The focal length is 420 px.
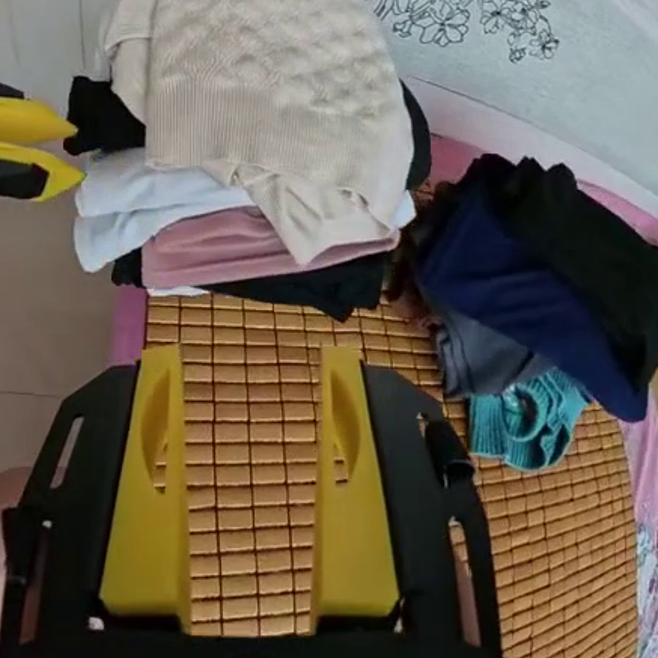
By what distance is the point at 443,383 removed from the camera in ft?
2.198

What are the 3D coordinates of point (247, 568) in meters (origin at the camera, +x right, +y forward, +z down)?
(-0.093, 0.465, 0.296)

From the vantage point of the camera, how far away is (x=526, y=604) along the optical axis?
578 millimetres

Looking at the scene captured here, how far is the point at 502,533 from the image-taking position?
24.16 inches

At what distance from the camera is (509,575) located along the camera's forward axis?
1.930 feet

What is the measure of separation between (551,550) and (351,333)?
0.524 meters

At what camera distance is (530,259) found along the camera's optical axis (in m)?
0.551

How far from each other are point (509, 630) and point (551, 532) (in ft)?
0.617

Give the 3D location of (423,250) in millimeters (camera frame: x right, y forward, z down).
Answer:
(141, 618, -115)

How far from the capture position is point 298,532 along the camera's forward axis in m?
0.509

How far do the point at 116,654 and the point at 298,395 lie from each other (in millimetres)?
555

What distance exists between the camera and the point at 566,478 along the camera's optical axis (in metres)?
0.716

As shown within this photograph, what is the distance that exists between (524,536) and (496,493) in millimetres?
99

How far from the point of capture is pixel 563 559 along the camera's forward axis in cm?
64.1

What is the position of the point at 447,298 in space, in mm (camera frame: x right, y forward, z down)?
(173, 609, -44)

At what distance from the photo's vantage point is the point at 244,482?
1.679 feet

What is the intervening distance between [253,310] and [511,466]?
47.9 cm
